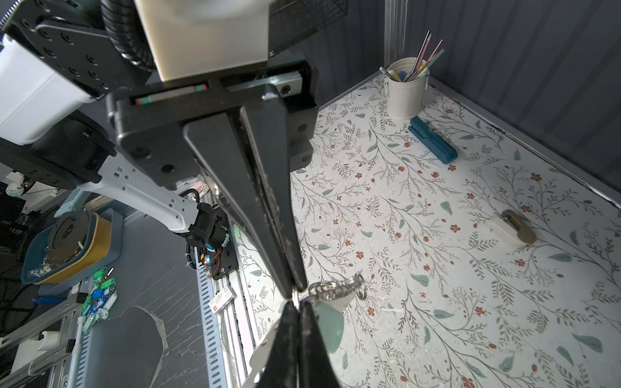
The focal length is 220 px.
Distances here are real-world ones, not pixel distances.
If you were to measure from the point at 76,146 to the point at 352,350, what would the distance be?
1.794ft

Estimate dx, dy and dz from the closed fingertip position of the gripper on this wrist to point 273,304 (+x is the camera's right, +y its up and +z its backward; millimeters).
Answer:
(-58, -193, -397)

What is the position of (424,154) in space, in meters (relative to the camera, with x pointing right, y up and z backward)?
(0.320, 0.084, -0.554)

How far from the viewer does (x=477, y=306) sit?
0.384 m

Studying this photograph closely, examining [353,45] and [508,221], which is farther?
[353,45]

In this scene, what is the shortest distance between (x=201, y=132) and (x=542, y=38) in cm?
64.5

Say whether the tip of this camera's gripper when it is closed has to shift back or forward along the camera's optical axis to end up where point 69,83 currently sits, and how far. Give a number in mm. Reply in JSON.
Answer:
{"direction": "forward", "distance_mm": 88}

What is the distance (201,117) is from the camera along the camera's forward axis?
9.4cm

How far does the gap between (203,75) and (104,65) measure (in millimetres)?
112

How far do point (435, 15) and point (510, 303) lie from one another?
0.662 m

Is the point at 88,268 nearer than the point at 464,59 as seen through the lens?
No

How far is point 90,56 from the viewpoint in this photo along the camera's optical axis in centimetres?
15.0

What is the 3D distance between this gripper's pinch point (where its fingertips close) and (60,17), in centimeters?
22.0

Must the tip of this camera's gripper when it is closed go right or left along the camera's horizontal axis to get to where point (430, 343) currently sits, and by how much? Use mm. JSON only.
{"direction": "right", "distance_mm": 230}

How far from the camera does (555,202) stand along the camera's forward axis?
16.57 inches

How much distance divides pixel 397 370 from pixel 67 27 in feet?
1.827

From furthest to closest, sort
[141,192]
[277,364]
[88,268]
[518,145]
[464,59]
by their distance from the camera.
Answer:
[88,268], [464,59], [518,145], [141,192], [277,364]

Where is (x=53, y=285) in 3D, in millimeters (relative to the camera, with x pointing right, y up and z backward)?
(-780, -288, -689)

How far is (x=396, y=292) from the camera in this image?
0.430 m

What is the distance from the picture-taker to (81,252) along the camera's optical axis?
0.649 metres

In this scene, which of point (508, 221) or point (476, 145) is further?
point (476, 145)

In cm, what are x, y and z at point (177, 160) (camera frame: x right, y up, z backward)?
(-6.3, 1.4, -11.3)

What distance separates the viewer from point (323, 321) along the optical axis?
0.523 ft

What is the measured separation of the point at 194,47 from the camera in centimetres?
8.7

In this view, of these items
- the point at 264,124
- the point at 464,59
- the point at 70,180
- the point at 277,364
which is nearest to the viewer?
the point at 277,364

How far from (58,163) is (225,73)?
0.344 m

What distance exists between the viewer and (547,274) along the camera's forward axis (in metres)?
0.376
